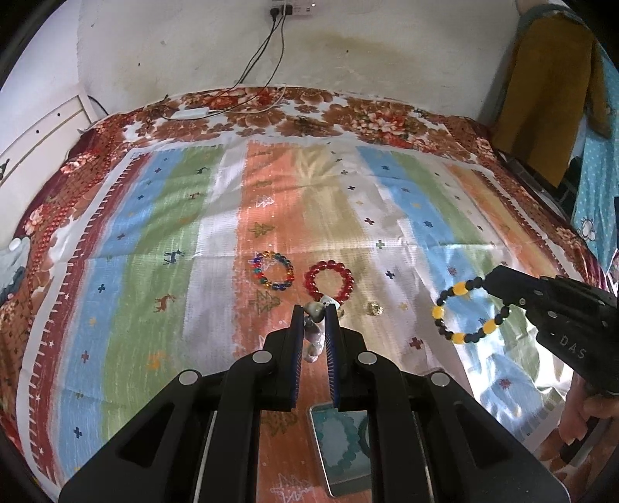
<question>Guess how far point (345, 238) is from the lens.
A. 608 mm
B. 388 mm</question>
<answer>B.</answer>
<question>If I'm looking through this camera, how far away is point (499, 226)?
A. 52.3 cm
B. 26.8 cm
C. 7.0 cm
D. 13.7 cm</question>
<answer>A.</answer>
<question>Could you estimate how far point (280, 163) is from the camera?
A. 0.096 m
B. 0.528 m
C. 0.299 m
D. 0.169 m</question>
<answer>B.</answer>
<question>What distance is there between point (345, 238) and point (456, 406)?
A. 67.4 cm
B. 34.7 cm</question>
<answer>B.</answer>
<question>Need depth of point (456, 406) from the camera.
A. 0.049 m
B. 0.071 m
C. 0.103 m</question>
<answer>A.</answer>
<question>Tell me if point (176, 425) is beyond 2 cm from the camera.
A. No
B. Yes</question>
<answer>B.</answer>
